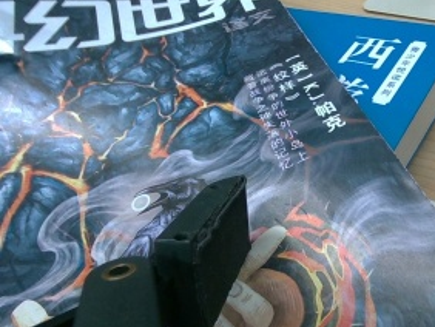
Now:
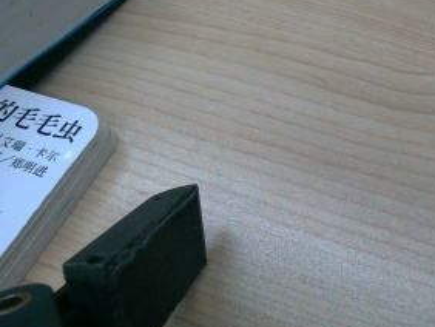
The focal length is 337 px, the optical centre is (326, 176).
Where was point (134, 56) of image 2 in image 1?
out of view
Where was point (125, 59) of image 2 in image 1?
out of view
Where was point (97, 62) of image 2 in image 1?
[434, 165]
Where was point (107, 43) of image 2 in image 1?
out of view
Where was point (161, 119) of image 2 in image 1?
out of view
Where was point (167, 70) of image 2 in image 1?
out of view
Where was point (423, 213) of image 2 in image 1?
out of view
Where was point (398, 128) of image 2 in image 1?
out of view
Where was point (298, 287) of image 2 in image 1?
out of view
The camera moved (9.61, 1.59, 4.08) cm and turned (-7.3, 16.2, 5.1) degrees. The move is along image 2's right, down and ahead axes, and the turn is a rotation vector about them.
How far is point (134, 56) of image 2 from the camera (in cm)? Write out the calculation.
In image 1: out of view, so can't triangulate
Depth by eye: about 13.6 cm
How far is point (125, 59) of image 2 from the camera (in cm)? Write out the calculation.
In image 1: out of view, so can't triangulate
Depth by eye: about 13.5 cm
